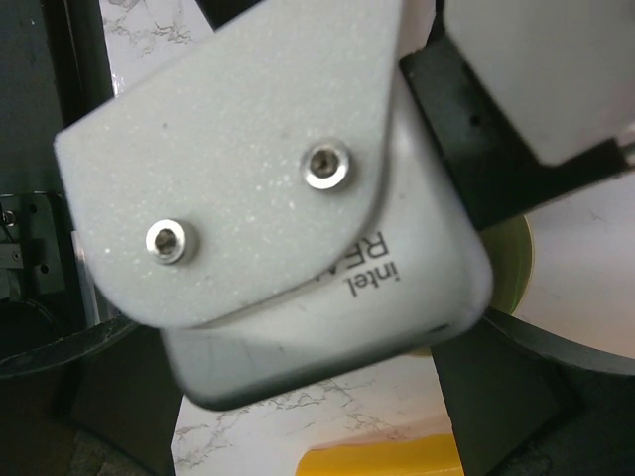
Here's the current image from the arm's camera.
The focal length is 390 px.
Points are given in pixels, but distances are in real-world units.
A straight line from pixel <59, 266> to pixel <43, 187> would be 5.4 cm long.
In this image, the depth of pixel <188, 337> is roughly 6.5 cm.
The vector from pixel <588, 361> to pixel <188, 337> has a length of 7.3 cm.
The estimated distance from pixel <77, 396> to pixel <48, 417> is 0.8 cm.
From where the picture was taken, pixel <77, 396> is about 7.3 cm away.
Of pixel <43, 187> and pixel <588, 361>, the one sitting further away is pixel <43, 187>.
